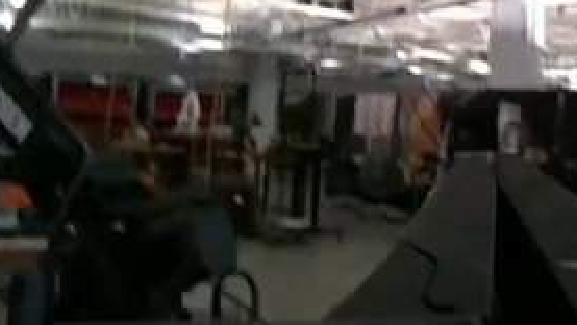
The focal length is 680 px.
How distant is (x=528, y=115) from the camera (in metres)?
4.208

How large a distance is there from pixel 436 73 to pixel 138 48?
2.427m

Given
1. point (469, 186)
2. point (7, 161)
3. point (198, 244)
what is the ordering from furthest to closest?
point (7, 161) > point (198, 244) > point (469, 186)

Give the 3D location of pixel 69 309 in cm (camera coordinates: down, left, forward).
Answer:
(11.0, 16.2, 57.4)

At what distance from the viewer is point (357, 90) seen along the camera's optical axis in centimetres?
556.7

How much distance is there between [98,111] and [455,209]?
5840 mm

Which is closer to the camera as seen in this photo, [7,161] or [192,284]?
[192,284]

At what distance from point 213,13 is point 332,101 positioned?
4.033ft

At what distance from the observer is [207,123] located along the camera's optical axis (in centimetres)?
577.6

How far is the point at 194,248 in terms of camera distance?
0.548 metres

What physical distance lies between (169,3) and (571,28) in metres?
3.247

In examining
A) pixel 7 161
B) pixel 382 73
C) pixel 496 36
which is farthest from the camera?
pixel 382 73

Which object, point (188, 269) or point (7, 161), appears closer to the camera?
point (188, 269)

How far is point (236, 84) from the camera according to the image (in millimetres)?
5780

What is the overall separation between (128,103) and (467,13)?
9.290 feet

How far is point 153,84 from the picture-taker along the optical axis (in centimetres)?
573.1

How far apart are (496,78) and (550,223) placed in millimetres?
5302

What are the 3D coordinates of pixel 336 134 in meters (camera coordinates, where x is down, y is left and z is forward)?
(-0.232, -0.404, 5.601)

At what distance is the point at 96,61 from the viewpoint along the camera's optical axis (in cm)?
572.3

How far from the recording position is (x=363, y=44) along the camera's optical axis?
5.610 meters

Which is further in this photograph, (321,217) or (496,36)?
(321,217)

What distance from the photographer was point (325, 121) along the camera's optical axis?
5.634 metres

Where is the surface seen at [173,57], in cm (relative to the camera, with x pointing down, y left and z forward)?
(-86.9, 91.3, 573.8)
